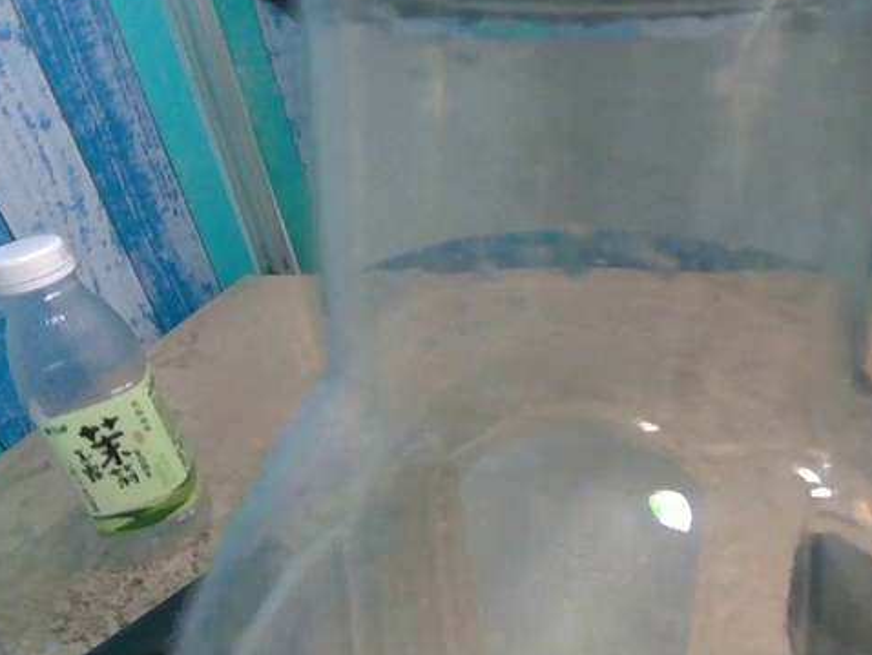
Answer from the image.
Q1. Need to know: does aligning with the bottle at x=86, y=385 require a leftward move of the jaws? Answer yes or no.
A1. Yes.

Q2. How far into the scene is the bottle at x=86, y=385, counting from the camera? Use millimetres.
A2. 378

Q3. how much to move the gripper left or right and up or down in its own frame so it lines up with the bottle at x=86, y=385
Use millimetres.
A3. left 244 / down 129

